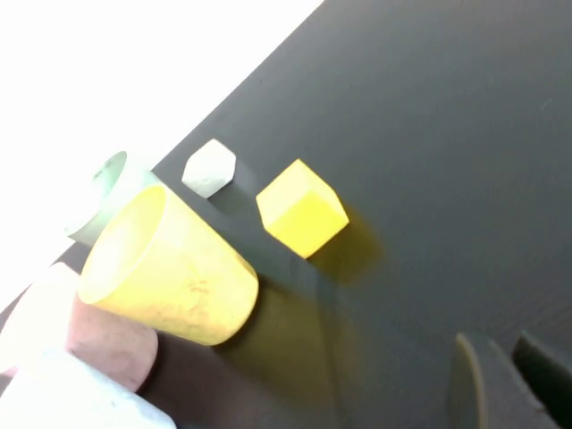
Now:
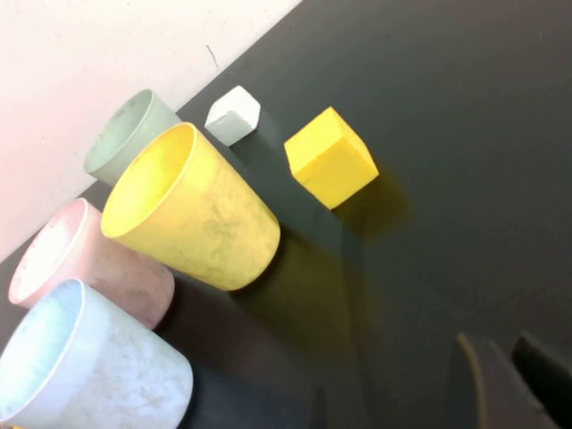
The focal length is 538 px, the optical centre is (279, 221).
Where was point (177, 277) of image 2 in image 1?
[160, 333]
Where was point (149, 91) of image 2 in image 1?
[124, 153]
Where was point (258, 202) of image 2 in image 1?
[234, 255]
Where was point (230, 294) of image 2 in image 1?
[212, 348]
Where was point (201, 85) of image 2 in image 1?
[178, 138]
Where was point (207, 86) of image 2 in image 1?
[184, 139]
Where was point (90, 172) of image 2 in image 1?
[69, 235]
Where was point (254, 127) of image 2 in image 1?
[230, 178]
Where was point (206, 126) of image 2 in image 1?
[183, 180]
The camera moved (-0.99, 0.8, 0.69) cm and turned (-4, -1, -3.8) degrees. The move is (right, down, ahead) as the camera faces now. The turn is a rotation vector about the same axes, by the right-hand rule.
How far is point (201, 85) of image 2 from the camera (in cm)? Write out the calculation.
In image 1: (178, 138)
Lens distortion: small
With the camera's turn undone = (178, 138) rotated by (4, 1, 3.8) degrees = (193, 93)
Disparity in x = 193 - 201 = -8 px, too small to triangulate
Depth by eye ~ 60.7 cm
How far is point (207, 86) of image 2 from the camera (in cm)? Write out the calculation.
In image 1: (184, 139)
Lens distortion: small
With the camera's turn undone = (184, 139) rotated by (4, 1, 3.8) degrees = (199, 94)
Disparity in x = 199 - 207 = -8 px, too small to triangulate
Depth by eye ~ 60.0 cm
